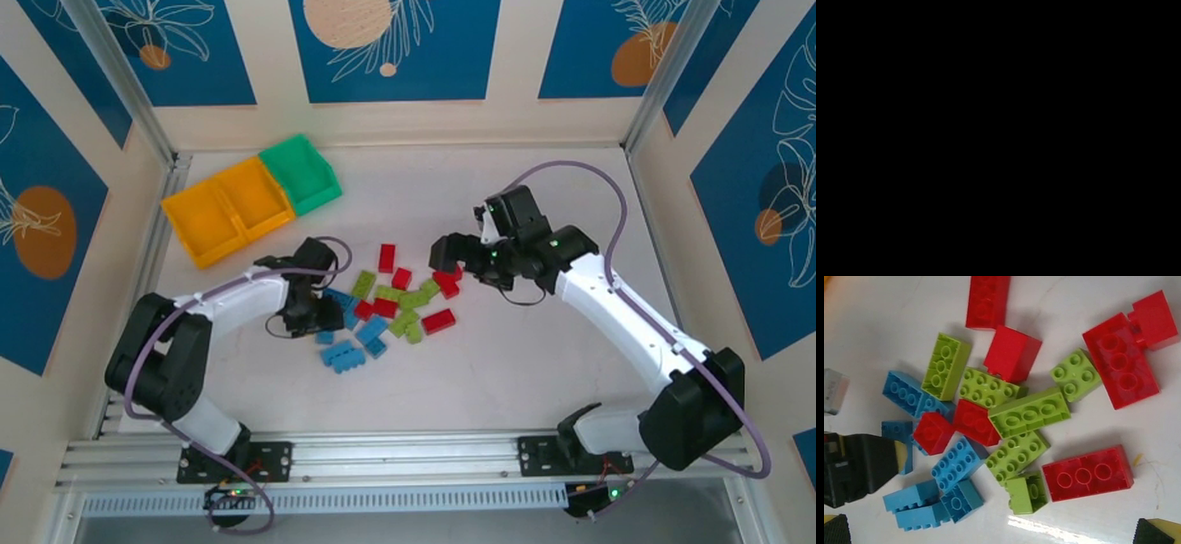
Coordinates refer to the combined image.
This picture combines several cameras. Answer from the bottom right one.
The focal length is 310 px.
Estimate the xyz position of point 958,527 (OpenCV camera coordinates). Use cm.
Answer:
(-5.0, 13.3, 34.0)

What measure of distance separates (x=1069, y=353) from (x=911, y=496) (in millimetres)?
225

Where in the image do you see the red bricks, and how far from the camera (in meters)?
(1122, 370), 0.226 meters

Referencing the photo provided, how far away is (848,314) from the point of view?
17.13 inches

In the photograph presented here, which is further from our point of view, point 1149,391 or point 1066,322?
point 1066,322

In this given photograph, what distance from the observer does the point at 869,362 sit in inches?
16.27

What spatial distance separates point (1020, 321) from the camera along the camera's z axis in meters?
0.293

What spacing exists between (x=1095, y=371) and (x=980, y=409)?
11.0 cm

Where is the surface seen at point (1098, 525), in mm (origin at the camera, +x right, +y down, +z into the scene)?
(81, 98, 260)

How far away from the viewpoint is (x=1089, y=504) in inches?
10.38

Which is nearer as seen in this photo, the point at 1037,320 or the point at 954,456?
the point at 1037,320

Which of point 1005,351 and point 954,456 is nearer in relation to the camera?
point 1005,351

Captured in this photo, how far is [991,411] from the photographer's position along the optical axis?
10.33 inches

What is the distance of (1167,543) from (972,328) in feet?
0.862

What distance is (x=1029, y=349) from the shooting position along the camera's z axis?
268mm

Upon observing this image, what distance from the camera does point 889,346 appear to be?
1.282ft

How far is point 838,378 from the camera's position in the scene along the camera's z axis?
0.295 m

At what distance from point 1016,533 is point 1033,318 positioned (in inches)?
8.14
